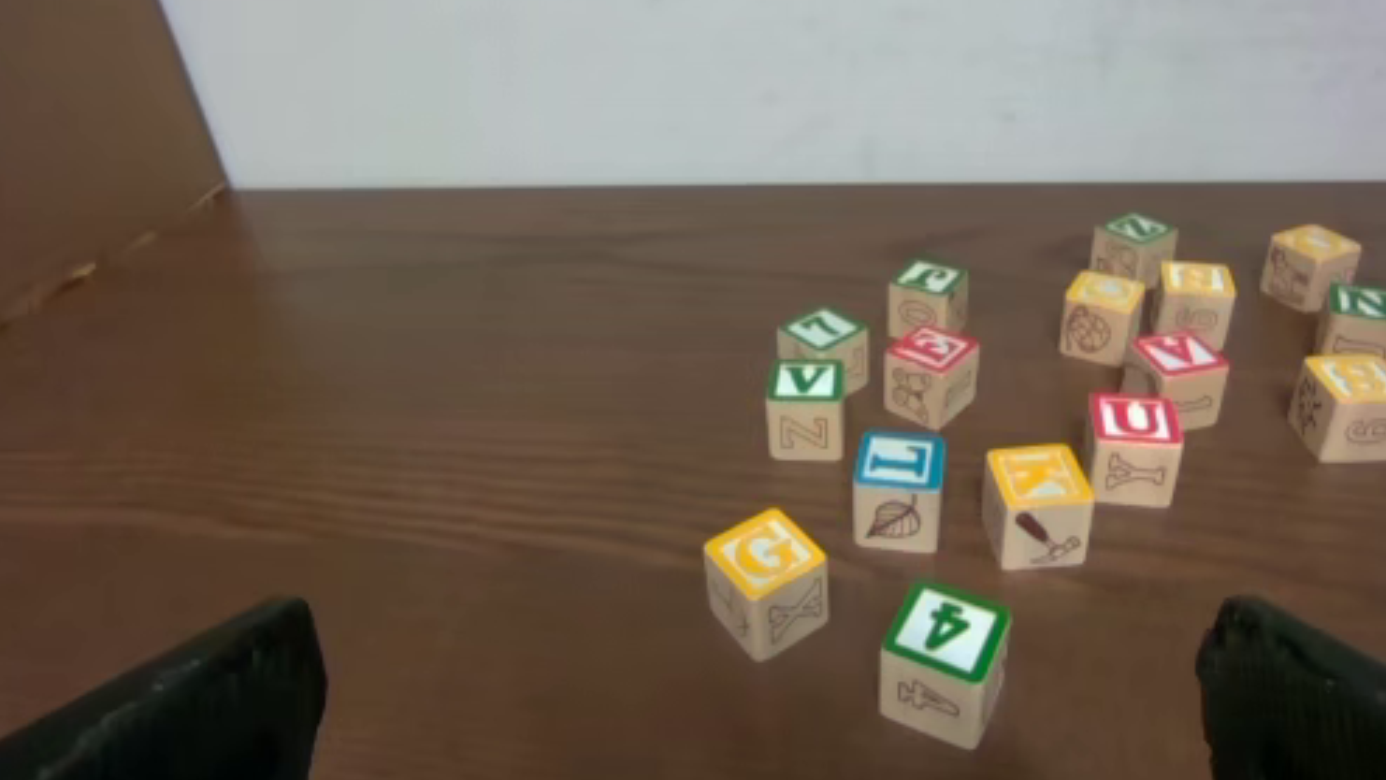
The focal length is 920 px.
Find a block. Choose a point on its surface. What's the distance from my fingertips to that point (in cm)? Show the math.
Where the fingertips would meet: at (744, 649), depth ~ 9.5 cm
Block: at (944, 666), depth ~ 25.0 cm
Ahead = object depth - fingertip depth = 25.0 - 9.5 = 15.5 cm
Right of the fingertips ~ 5.3 cm
Down from the fingertips ~ 6.0 cm
Distance = sqrt(ahead**2 + right**2 + down**2) = sqrt(15.5**2 + 5.3**2 + 6.0**2) = 17.4 cm
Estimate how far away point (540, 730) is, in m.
0.28
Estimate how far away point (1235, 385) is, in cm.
39.6
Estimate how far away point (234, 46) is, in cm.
64.3
